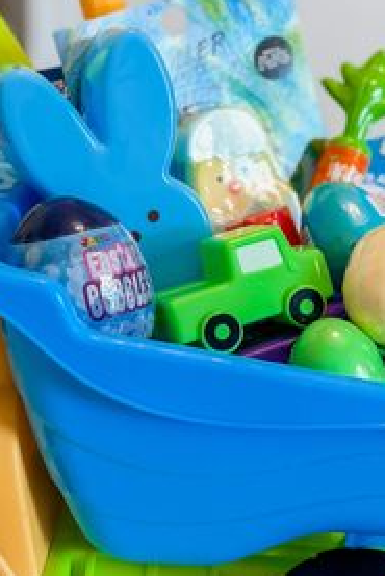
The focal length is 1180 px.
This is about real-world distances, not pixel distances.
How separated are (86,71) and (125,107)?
26 mm

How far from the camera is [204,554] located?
1.53 feet

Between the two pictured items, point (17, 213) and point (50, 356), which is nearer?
point (50, 356)

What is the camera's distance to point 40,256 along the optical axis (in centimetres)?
45

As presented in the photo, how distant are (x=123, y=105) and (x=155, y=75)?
2 centimetres

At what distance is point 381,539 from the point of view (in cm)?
48

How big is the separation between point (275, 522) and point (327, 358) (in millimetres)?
68

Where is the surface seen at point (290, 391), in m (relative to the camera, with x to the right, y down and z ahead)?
(0.03, 0.04, 0.42)

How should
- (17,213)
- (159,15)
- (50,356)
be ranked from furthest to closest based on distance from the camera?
1. (159,15)
2. (17,213)
3. (50,356)

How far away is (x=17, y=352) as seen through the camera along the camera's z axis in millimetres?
434

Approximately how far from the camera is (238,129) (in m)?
0.57

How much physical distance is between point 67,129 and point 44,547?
0.17 meters

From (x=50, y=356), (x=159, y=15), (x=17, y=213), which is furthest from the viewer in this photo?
(x=159, y=15)

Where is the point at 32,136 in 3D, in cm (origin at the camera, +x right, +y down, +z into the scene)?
(-7, -6, 48)

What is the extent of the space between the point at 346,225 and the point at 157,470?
0.15 meters

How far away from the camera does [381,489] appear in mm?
440

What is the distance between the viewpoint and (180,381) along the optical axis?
1.39ft

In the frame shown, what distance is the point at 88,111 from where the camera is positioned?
0.50m

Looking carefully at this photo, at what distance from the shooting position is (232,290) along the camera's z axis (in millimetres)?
468

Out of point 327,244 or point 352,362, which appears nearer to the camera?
point 352,362

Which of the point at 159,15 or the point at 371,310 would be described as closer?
the point at 371,310

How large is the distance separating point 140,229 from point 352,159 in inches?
5.4

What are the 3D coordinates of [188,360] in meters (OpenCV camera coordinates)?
(0.00, 0.03, 0.42)
